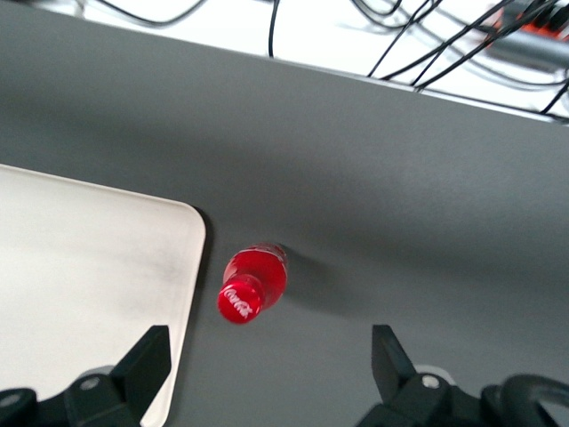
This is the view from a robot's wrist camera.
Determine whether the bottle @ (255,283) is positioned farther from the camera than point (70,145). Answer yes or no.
no
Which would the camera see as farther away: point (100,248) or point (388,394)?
point (100,248)
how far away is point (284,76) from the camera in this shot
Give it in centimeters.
39.2
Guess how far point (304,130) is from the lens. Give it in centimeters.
39.2
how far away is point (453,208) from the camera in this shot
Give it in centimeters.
39.2
